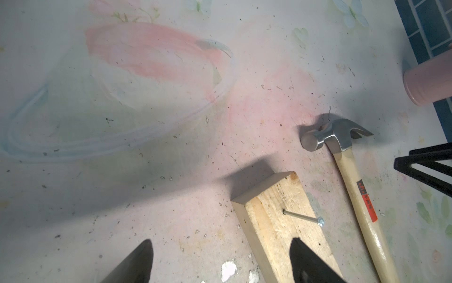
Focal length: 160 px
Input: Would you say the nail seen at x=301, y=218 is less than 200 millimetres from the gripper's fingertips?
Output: yes
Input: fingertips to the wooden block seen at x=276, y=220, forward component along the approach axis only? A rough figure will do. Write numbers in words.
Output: sixty millimetres
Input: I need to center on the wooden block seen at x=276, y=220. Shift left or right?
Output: right
